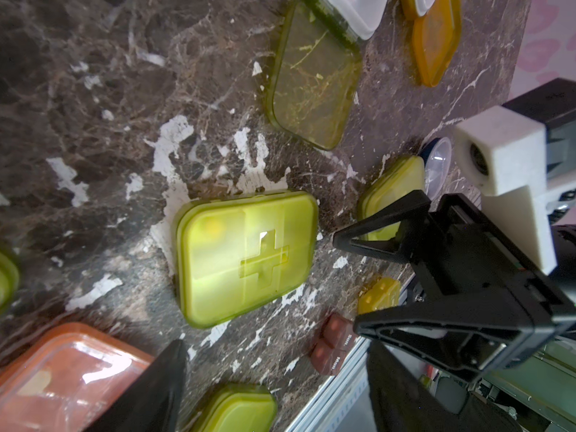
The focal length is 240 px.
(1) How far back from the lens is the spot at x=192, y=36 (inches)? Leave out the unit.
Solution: 4.3
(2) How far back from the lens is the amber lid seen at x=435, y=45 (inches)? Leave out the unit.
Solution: 9.3
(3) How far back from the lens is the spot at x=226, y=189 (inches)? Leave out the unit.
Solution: 5.7
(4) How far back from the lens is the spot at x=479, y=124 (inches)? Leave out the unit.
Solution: 4.9
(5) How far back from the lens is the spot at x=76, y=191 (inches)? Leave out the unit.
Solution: 3.8
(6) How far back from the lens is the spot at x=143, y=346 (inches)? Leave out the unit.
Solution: 5.4
